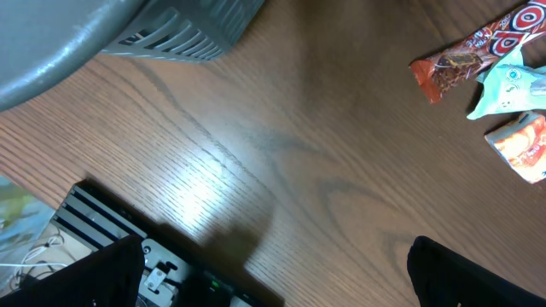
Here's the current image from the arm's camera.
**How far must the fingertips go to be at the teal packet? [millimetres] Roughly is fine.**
323

